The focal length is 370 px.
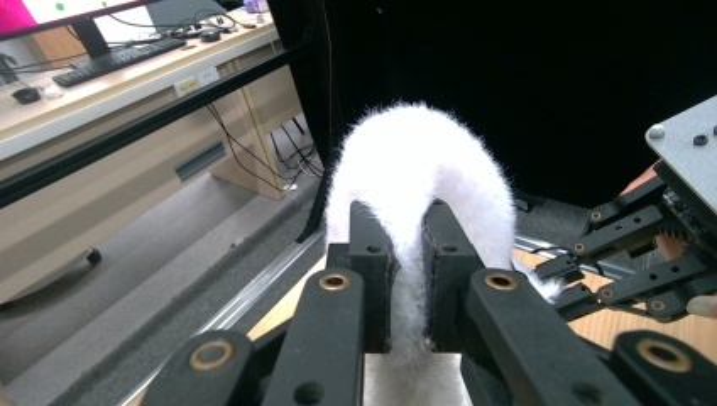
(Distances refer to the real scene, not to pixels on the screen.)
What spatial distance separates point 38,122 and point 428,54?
1.181m

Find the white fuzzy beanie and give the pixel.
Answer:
(423, 170)

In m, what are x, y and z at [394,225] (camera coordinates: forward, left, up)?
(0.095, -0.010, -0.006)

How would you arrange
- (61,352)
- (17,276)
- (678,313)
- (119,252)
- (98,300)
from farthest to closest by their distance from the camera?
(119,252) > (98,300) > (61,352) > (17,276) > (678,313)

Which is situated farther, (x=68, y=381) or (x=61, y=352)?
(x=61, y=352)

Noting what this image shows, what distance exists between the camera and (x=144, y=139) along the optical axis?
1.218 metres

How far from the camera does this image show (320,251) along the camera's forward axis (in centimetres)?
144.3

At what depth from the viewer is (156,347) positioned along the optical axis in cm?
120.6

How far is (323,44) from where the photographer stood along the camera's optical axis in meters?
1.229

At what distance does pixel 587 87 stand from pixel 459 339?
1196 millimetres

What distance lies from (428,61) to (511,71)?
11.47 inches

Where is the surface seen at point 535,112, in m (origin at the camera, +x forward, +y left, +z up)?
(1.173, -0.573, 0.289)

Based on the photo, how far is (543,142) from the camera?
1216 millimetres

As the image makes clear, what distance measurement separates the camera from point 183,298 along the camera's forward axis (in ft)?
4.451

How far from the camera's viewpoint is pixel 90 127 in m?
1.056

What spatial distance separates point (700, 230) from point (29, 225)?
139.3 cm

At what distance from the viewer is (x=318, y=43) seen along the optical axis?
1237mm

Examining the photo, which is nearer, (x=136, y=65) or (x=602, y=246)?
(x=602, y=246)
